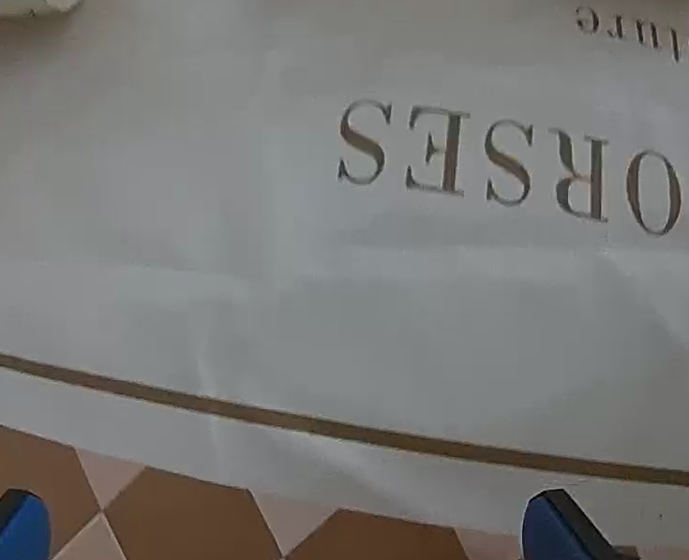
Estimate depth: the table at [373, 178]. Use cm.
17.5

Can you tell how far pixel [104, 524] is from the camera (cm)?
16.0

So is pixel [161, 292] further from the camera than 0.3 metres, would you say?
No.

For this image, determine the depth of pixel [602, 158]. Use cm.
17.1

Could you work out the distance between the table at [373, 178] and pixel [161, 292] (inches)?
2.9

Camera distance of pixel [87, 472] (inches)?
6.5

